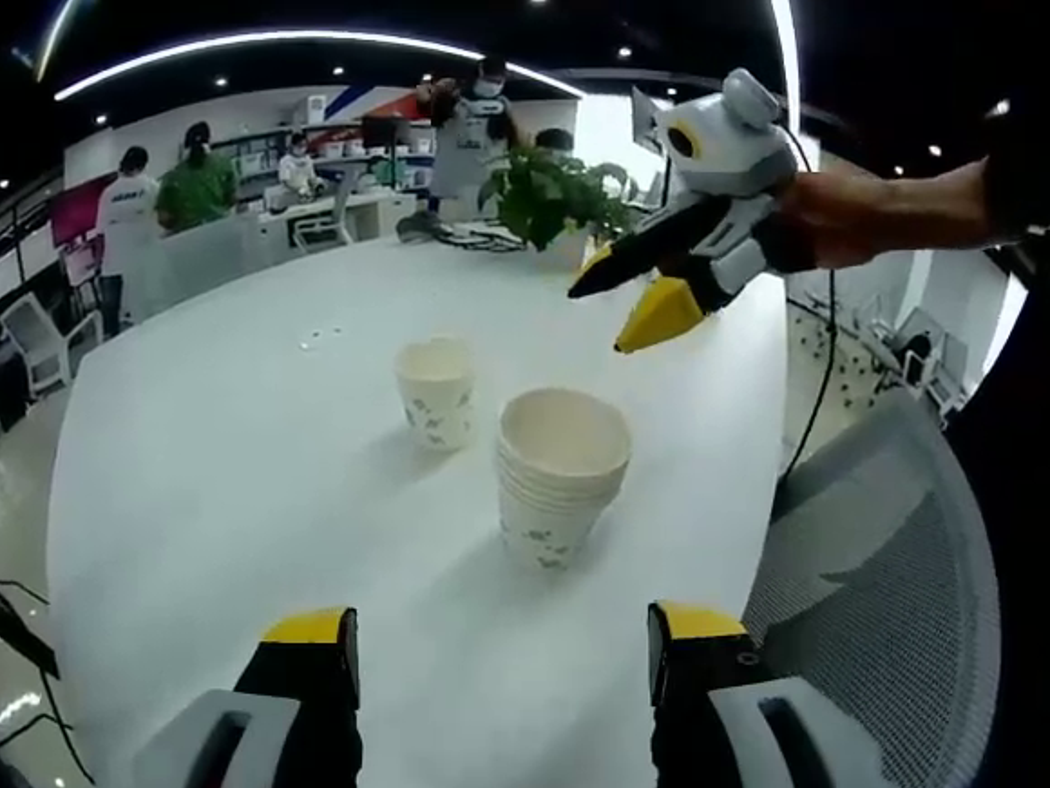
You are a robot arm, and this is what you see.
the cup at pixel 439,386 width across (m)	0.058
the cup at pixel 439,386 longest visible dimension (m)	0.099
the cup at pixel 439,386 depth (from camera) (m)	0.295
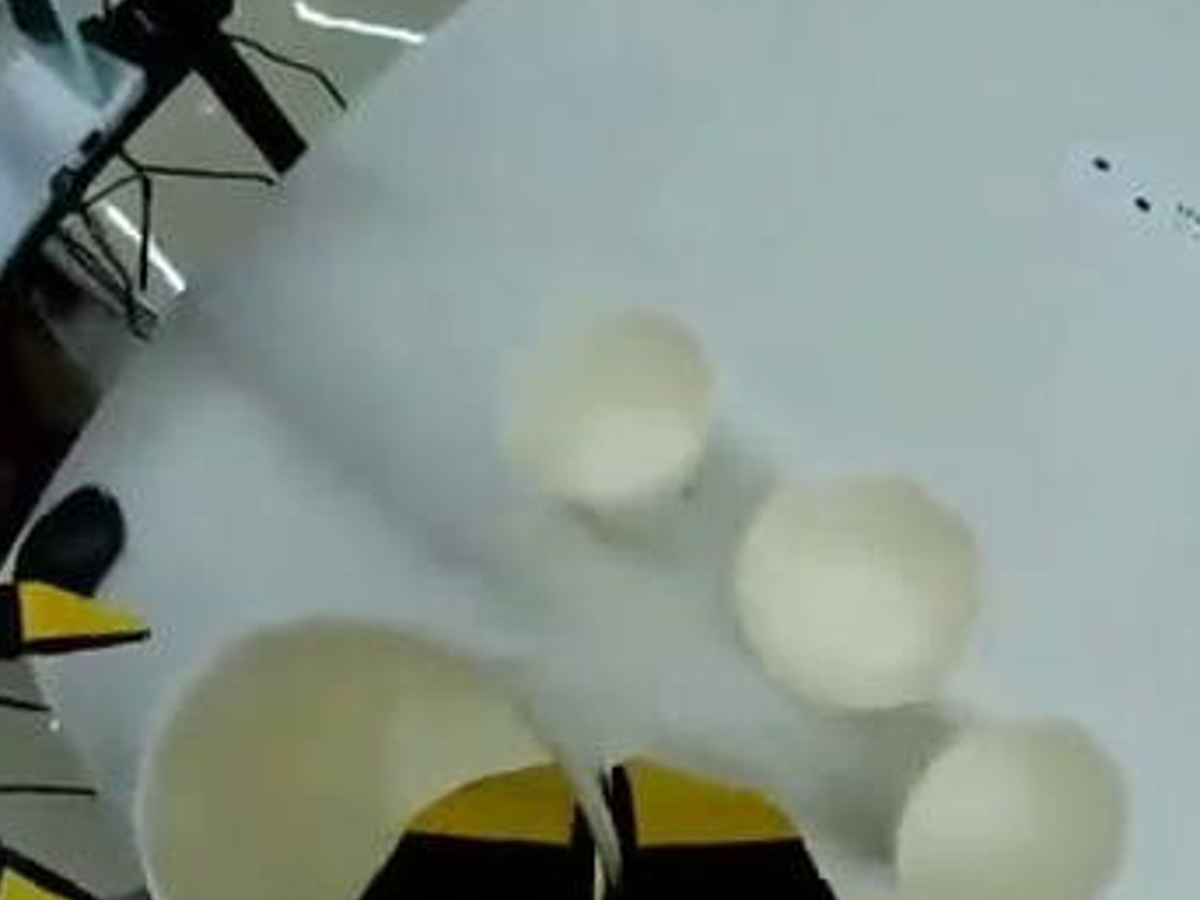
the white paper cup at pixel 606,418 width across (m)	0.069
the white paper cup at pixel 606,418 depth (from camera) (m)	0.240
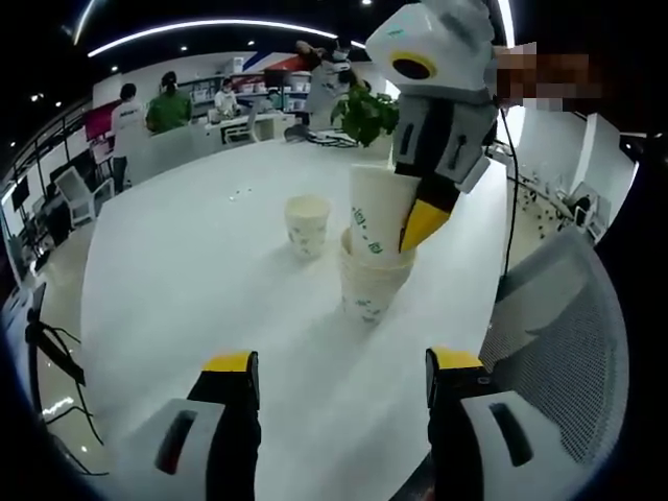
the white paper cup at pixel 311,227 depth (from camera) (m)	0.311
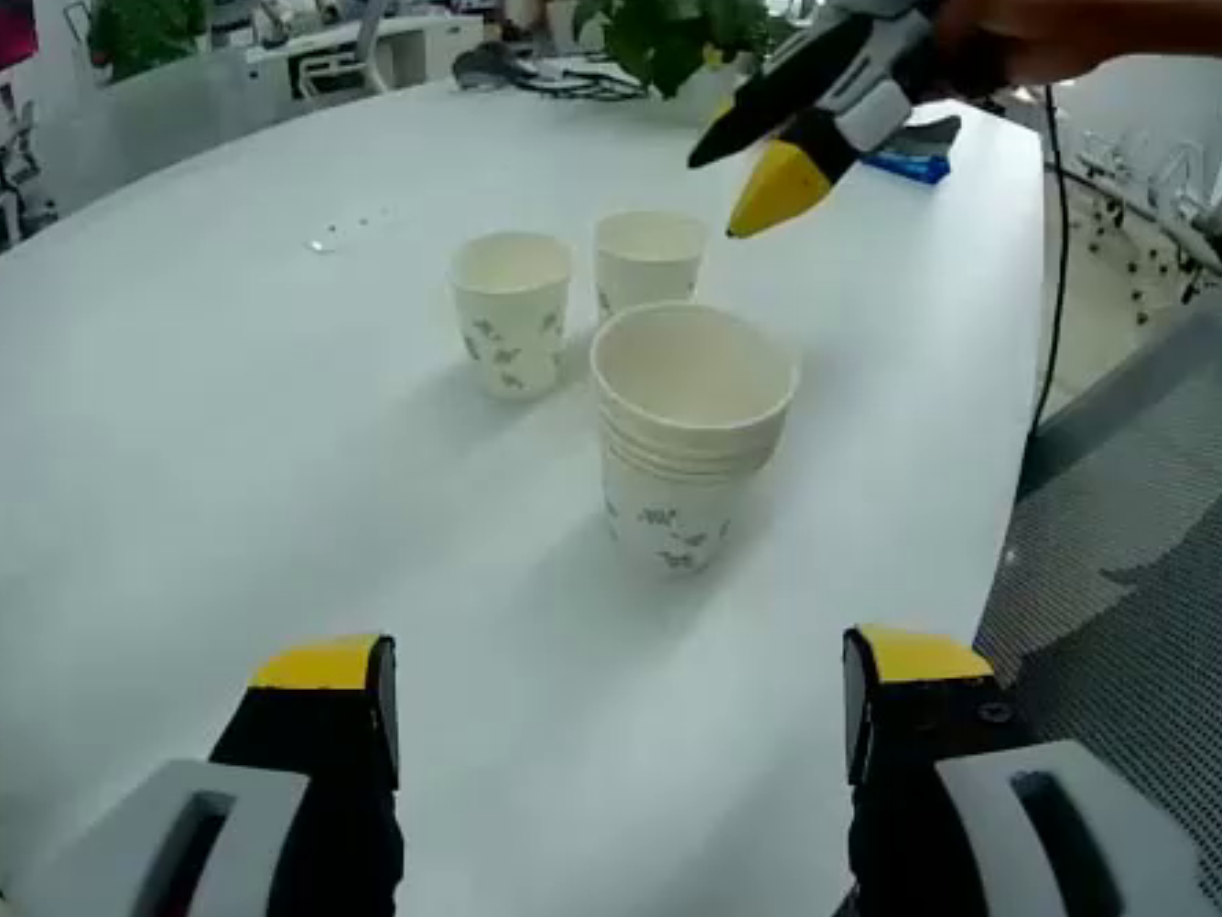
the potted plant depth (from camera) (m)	0.730
